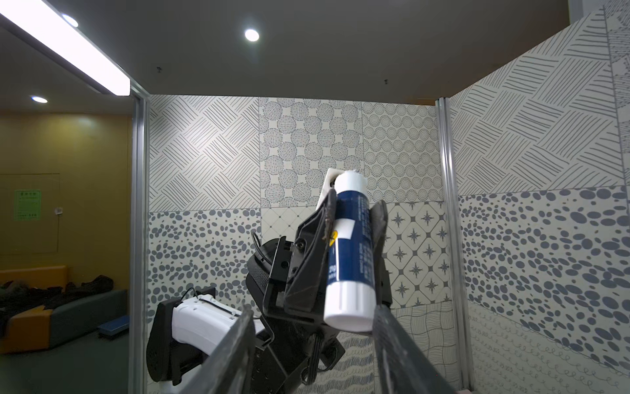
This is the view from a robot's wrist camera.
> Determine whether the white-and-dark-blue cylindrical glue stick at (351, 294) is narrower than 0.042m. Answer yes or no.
yes
